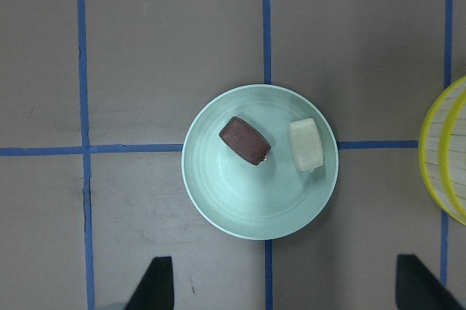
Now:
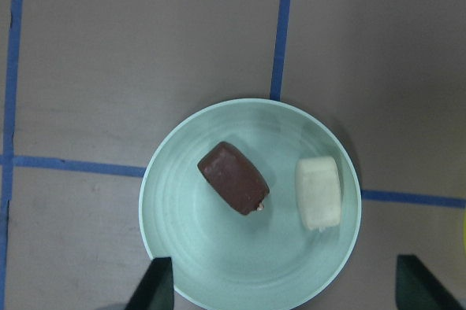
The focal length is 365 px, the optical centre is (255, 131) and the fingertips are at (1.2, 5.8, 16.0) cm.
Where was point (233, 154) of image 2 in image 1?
[242, 124]
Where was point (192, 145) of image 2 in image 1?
[213, 123]
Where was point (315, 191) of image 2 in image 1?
[302, 141]
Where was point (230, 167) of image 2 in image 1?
[241, 132]
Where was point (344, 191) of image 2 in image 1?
[324, 142]
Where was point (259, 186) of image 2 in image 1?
[263, 144]
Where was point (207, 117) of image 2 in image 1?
[221, 102]
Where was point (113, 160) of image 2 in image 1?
[159, 141]
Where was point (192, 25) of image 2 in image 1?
[204, 40]
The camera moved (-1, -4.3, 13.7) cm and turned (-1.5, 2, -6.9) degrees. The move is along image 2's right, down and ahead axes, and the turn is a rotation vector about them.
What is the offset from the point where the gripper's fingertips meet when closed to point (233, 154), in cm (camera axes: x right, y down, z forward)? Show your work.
Match in image 1: (242, 124)
Lens distortion: small
Without the rotation = (242, 124) rotated by (1.5, -2, 6.9) degrees = (231, 112)
Shift in y = 112 - 154 = -42 px
Pixels from centre = 112 - 131 = -19 px
Depth = (focal length · move down - pixels from centre · move ahead) / shift = (365 · (-4.3) - (-19) · 13.7) / (-42) = (-1569.5 - (-260.3)) / (-42) = -1309.2 / (-42) = 31.2 cm
Right of the camera = (x - centre x) · depth / focal length = (233 - 255) · 31.2 / 365 = -1.9 cm
Down from the camera = (y - centre y) · depth / focal length = (154 - 131) · 31.2 / 365 = 2.0 cm
Offset = (right, down, depth) - fingertips = (-1.9, 2.0, 31.2) - (1.2, 5.8, 16.0) = (-3.1, -3.8, 15.2) cm
Between the fingers? no
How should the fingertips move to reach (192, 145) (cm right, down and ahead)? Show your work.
Match in image 1: (213, 123)
Lens distortion: small
Without the rotation = (213, 123) rotated by (1.5, -2, 6.9) degrees = (202, 108)
Shift in y = 108 - 145 = -37 px
Pixels from centre = 108 - 131 = -23 px
Depth = (focal length · move down - pixels from centre · move ahead) / shift = (365 · (-4.3) - (-23) · 13.7) / (-37) = (-1569.5 - (-315.1)) / (-37) = -1254.4 / (-37) = 33.9 cm
Right of the camera = (x - centre x) · depth / focal length = (192 - 255) · 33.9 / 365 = -5.9 cm
Down from the camera = (y - centre y) · depth / focal length = (145 - 131) · 33.9 / 365 = 1.3 cm
Offset = (right, down, depth) - fingertips = (-5.9, 1.3, 33.9) - (1.2, 5.8, 16.0) = (-7.1, -4.5, 17.9) cm
Between the fingers? no
